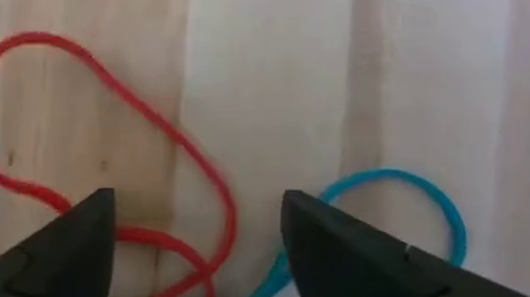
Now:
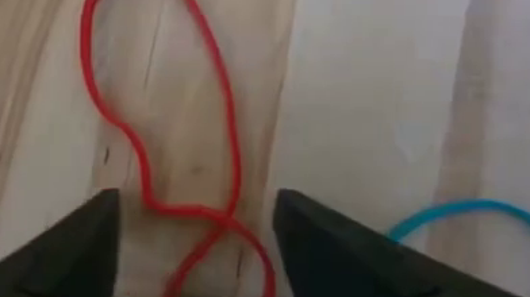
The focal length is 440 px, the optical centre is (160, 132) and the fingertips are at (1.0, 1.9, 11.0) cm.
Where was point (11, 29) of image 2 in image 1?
out of view
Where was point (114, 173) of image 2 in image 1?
[21, 175]
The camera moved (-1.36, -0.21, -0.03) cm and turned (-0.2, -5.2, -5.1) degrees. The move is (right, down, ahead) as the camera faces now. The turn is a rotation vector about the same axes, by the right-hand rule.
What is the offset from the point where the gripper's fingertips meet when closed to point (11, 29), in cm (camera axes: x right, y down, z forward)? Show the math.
Same point in image 1: out of view, so can't triangulate
Depth: about 10.6 cm
Right of the camera = (x - centre x) * depth / focal length = (11 - 160) * 10.6 / 440 = -3.6 cm
Down from the camera = (y - centre y) * depth / focal length = (29 - 132) * 10.6 / 440 = -2.5 cm
Offset = (right, down, depth) - fingertips = (-3.6, -2.5, 10.6) - (1.0, 1.9, 11.0) = (-4.6, -4.4, -0.4) cm
If I closed now, would that point be between the fingertips? no
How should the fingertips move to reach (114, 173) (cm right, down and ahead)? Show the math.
Same point in image 1: (21, 175)
Lens distortion: small
Without the rotation = (21, 175) rotated by (0.2, 5.2, 5.1) degrees = (61, 162)
Parallax in x = 61 - 114 = -53 px
Pixels from centre = 61 - 160 = -99 px
Depth = (focal length * move right - pixels from centre * move ahead) / parallax = (440 * (-1.36) - (-99) * (-0.03)) / (-53) = (-598.4 - 2.97) / (-53) = -601.37 / (-53) = 11.3 cm
Right of the camera = (x - centre x) * depth / focal length = (114 - 160) * 11.3 / 440 = -1.2 cm
Down from the camera = (y - centre y) * depth / focal length = (173 - 132) * 11.3 / 440 = 1.1 cm
Offset = (right, down, depth) - fingertips = (-1.2, 1.1, 11.3) - (1.0, 1.9, 11.0) = (-2.2, -0.8, 0.3) cm
If I closed now, would that point be between the fingertips? maybe
